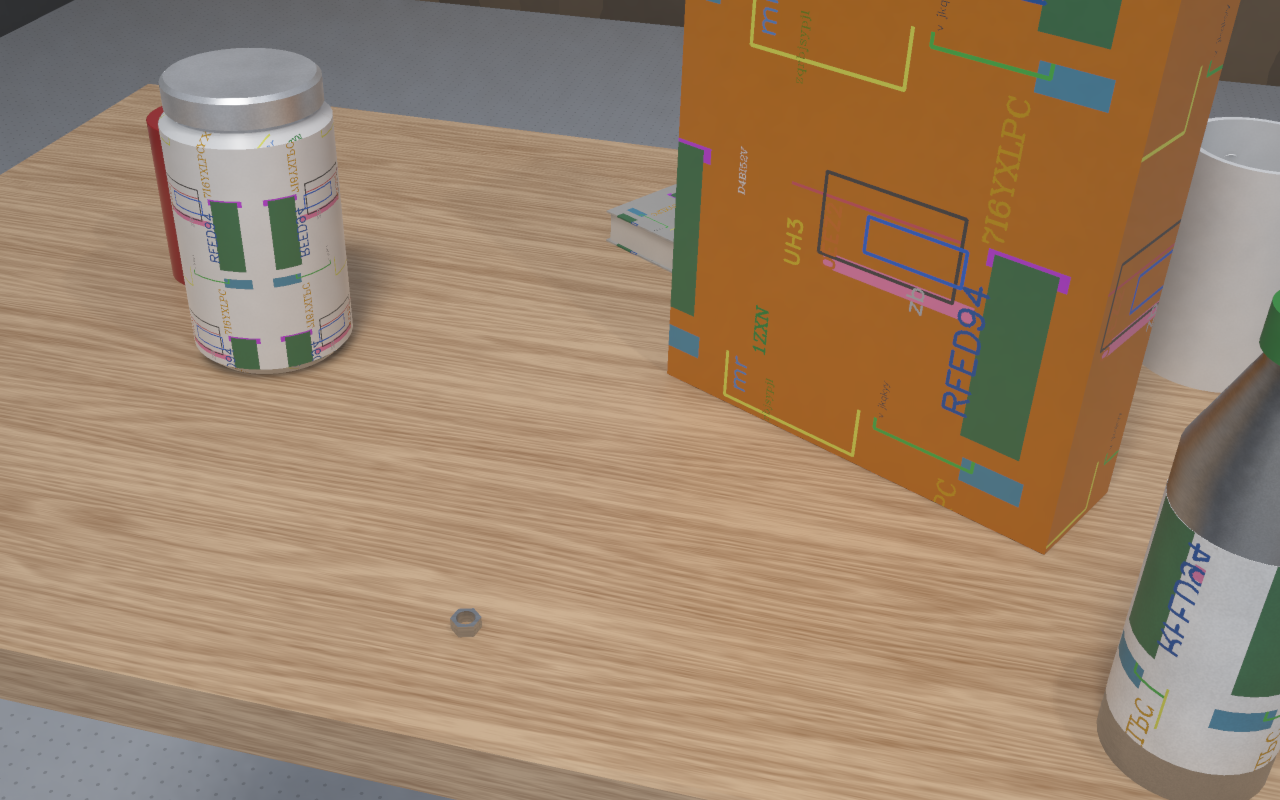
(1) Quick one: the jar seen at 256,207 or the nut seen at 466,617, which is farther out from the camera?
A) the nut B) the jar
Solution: B
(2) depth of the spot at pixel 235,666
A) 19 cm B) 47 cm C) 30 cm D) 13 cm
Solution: B
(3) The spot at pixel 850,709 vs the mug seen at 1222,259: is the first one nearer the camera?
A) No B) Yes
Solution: B
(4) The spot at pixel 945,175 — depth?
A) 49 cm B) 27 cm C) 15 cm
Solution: A
